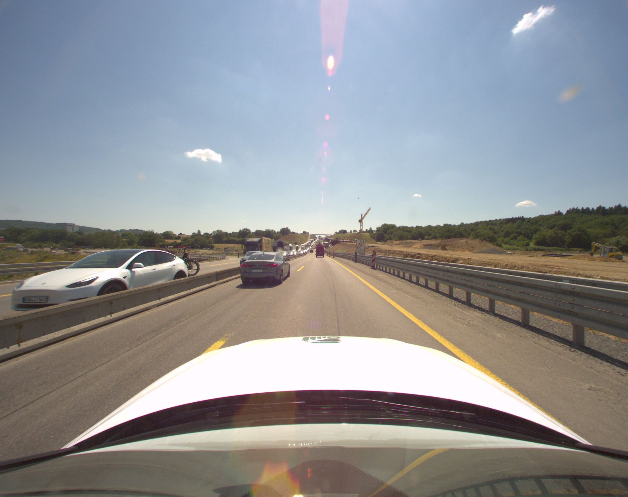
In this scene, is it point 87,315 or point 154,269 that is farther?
point 154,269

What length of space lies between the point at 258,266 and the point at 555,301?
814 centimetres

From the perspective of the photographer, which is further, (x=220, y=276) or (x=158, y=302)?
(x=220, y=276)

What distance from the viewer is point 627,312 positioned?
3.10 metres

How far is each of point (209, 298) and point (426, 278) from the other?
844 centimetres

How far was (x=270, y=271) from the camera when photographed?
358 inches

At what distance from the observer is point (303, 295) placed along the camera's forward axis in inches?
309

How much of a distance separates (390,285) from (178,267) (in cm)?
840

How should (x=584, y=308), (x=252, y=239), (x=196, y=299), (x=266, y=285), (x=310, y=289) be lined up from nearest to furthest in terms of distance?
(x=584, y=308) → (x=196, y=299) → (x=310, y=289) → (x=266, y=285) → (x=252, y=239)

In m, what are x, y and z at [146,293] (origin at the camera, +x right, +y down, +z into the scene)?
(-4.41, 1.19, 6.05)

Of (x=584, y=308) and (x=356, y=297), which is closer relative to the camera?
(x=584, y=308)

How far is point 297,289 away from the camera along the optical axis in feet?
29.3

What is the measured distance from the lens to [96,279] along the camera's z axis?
5.85 meters

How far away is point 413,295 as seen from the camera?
772 cm

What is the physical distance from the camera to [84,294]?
5585mm

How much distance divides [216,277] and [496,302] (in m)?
10.3

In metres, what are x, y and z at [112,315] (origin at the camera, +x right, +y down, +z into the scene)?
(-4.37, 1.42, 4.99)

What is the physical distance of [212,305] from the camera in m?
6.37

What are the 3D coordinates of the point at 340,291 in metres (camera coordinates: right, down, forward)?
(0.78, 1.57, 8.37)

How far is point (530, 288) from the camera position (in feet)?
15.1

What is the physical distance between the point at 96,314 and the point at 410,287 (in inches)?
372

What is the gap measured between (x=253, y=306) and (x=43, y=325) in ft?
12.2

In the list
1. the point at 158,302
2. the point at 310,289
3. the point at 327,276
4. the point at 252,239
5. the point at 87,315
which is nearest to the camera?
the point at 87,315
